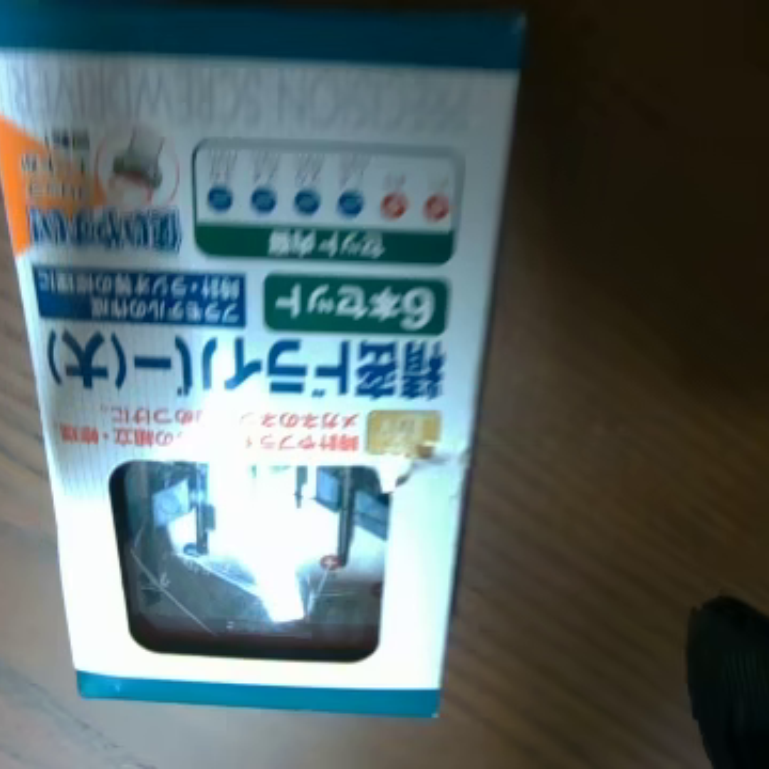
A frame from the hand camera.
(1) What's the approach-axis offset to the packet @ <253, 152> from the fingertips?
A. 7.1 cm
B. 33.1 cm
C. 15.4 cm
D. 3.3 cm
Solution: D
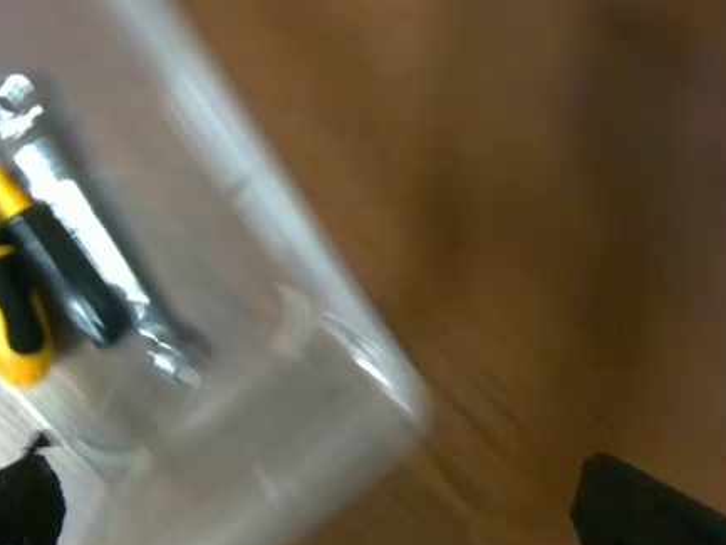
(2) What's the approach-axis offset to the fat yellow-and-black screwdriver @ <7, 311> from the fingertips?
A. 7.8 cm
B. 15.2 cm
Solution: B
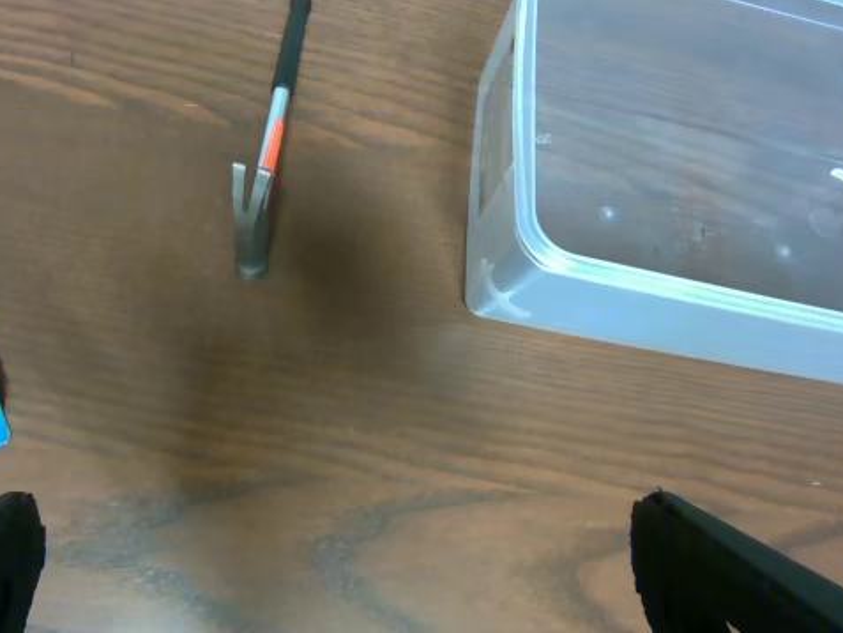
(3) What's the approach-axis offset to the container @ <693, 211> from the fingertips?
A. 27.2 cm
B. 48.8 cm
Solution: A
